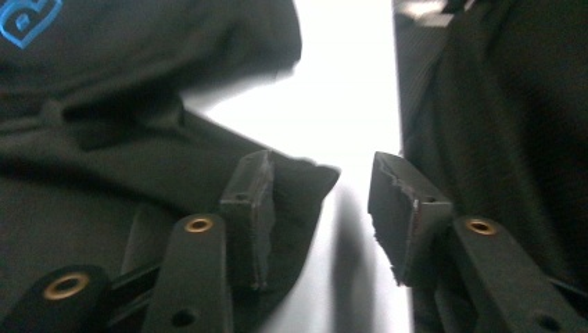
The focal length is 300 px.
Measured from the camera, the spot at (529, 179) is 123 millimetres away.
From the viewpoint of this photo, the spot at (450, 279) is 68 millimetres away.
By my estimate, the spot at (157, 293) is 51 millimetres from the camera.
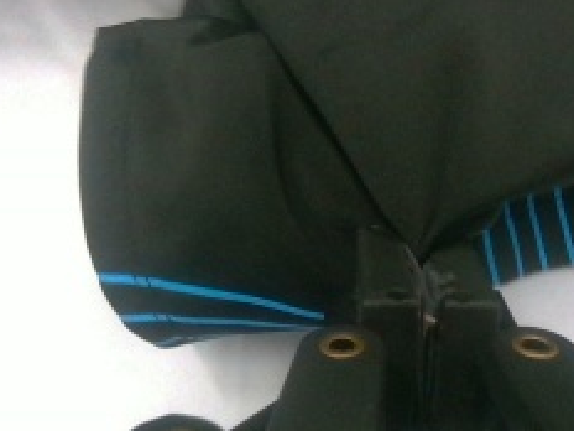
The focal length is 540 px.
Measured from the camera, the spot at (35, 429) is 155 millimetres away.
From the viewpoint of this photo, the spot at (488, 33) is 128 millimetres away.
By my estimate, the spot at (327, 214) is 129 millimetres from the camera.
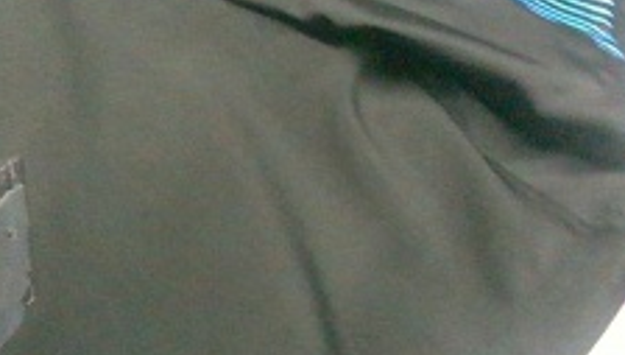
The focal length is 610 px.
Measured from the camera, the spot at (548, 250) is 191 millimetres away.
From the viewpoint of this photo, the spot at (68, 146) is 167 millimetres away.
By my estimate, the spot at (149, 93) is 185 millimetres from the camera.
